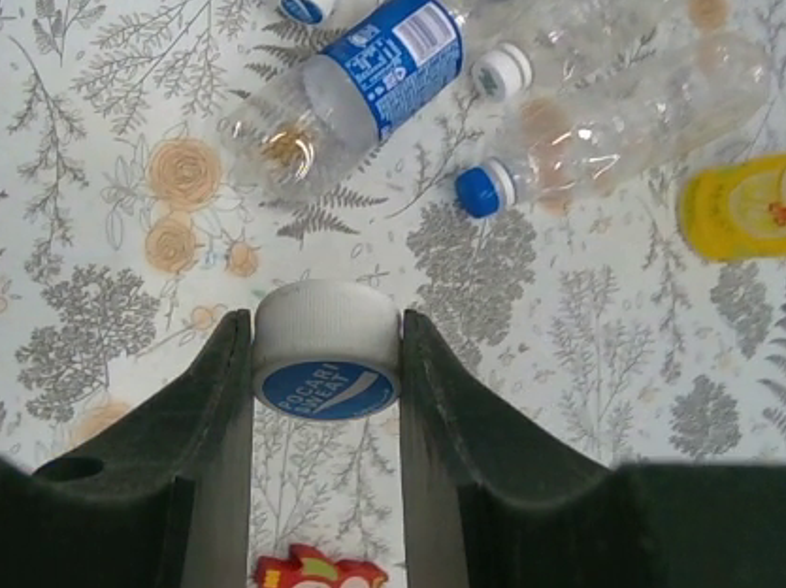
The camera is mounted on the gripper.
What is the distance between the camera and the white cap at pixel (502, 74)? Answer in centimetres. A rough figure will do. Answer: About 43 cm.
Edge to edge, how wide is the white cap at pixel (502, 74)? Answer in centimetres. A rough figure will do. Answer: Around 3 cm, I'd say.
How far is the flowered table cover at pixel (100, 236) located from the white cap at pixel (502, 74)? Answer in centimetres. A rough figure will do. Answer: Just about 24 cm.
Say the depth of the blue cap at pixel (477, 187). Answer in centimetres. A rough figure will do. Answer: Its depth is about 43 cm.
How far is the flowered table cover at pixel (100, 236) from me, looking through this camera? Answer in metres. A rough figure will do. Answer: Its depth is about 0.39 m.
